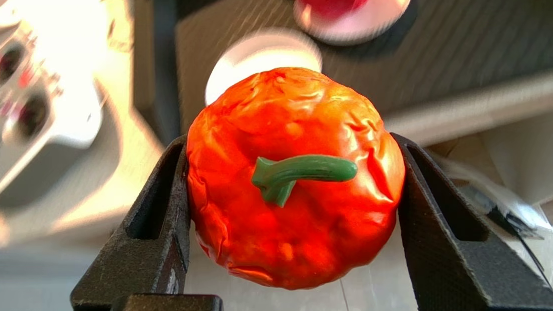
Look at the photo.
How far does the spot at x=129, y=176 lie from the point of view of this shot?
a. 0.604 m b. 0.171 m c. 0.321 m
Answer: c
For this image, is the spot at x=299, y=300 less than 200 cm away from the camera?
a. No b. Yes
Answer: b
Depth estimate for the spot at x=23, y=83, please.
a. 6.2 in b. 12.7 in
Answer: b
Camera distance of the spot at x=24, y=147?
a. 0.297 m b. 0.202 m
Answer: a
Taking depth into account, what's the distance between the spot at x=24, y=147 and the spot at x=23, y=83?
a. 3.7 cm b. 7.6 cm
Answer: b
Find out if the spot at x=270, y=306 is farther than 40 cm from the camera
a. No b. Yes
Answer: b
